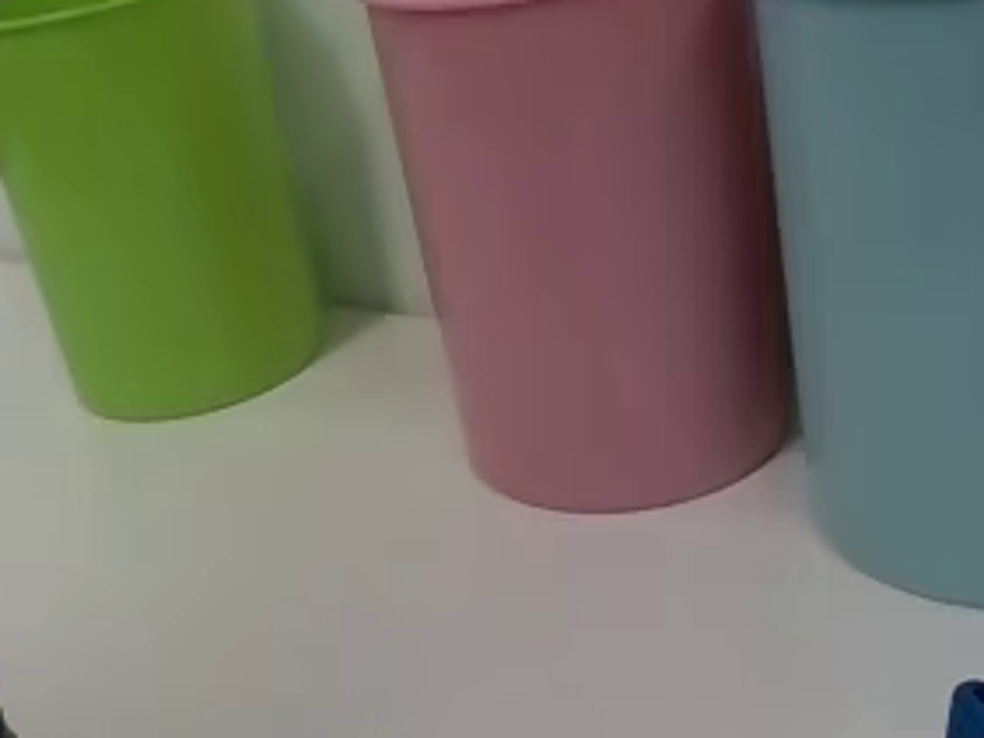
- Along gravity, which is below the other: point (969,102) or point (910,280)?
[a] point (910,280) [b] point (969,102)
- a
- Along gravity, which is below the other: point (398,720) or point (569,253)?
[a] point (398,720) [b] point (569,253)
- a
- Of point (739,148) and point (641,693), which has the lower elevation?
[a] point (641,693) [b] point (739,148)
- a
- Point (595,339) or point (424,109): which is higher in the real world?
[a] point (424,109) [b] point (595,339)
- a
